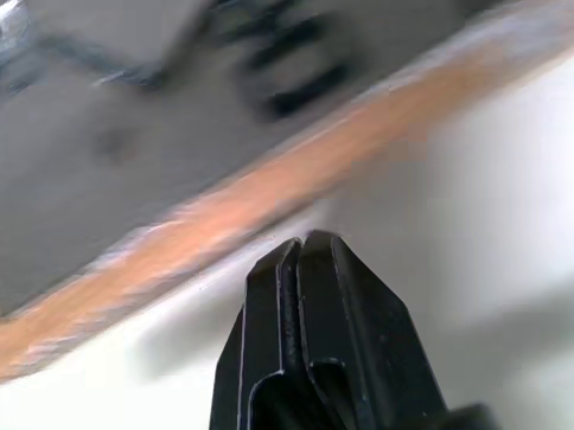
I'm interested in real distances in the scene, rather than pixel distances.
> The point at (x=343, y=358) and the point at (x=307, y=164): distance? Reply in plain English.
Straight-line distance, the point at (x=343, y=358) to the point at (x=307, y=164): 1.7 inches.
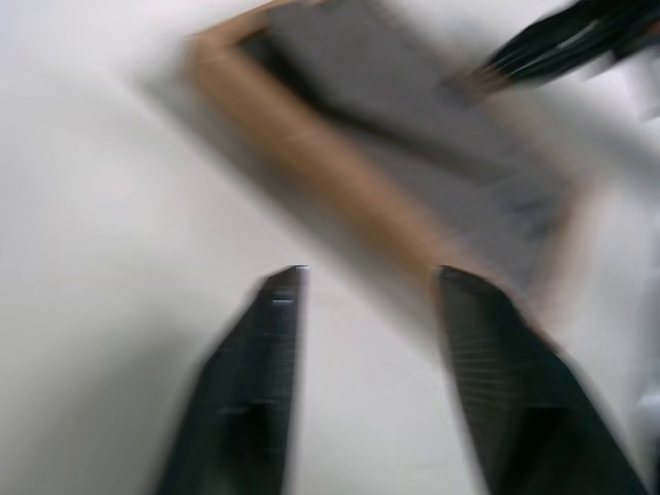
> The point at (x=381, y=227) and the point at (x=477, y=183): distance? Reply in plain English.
Straight-line distance, the point at (x=381, y=227) to the point at (x=477, y=183): 2.5 inches.
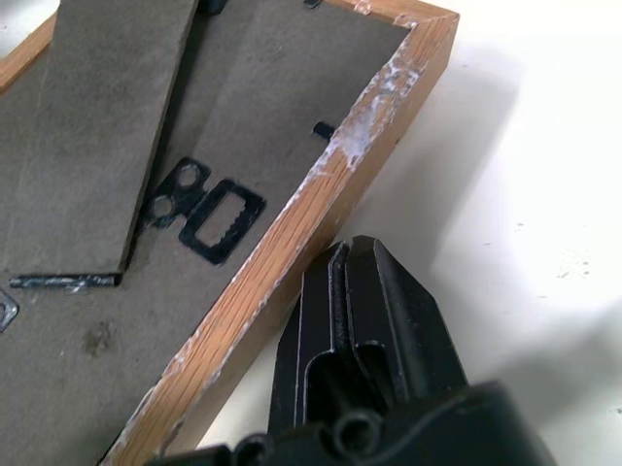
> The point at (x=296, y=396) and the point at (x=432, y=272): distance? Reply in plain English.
Straight-line distance, the point at (x=296, y=396) to the point at (x=432, y=272): 2.3 inches.
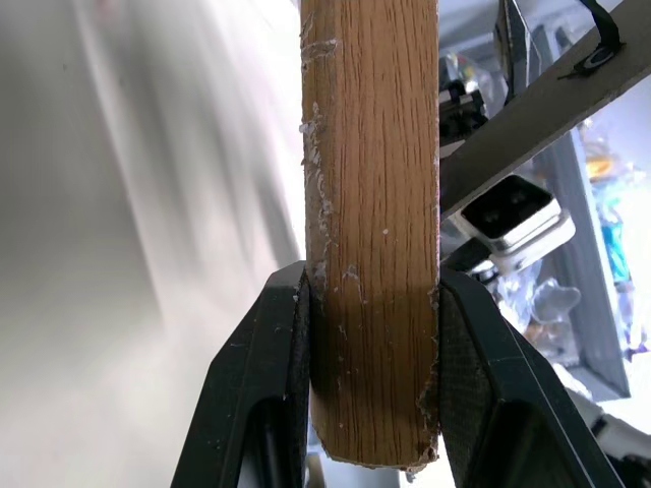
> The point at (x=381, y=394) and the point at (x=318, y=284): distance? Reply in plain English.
Straight-line distance, the point at (x=381, y=394) to the point at (x=318, y=284): 1.0 inches.
